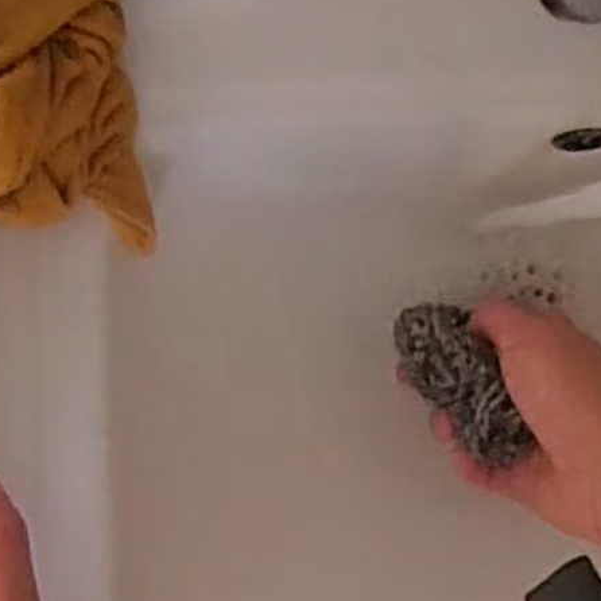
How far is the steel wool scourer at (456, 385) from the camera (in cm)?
50.6
